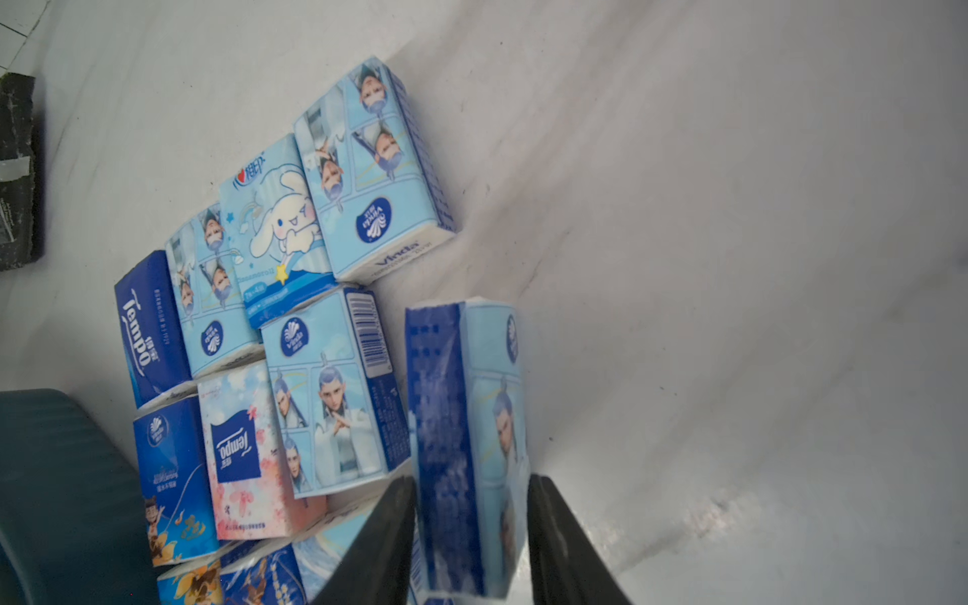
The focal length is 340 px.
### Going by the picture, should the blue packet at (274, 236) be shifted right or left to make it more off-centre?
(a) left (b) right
(a)

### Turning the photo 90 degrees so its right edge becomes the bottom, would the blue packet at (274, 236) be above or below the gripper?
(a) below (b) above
(b)

